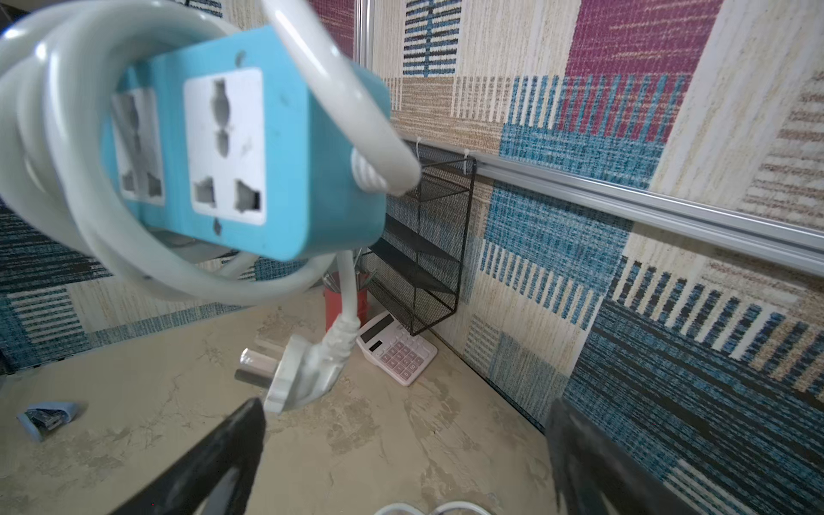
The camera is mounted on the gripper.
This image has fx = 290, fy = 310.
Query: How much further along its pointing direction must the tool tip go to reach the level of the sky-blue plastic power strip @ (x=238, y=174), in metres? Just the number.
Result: 0.023
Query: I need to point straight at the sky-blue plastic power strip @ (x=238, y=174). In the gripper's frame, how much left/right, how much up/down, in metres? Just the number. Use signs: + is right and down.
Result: -0.051, -0.069
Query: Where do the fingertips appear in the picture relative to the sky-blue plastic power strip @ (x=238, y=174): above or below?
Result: below
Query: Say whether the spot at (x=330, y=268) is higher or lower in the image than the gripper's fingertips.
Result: higher
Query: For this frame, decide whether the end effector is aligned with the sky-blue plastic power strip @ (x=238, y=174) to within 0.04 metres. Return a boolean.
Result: false
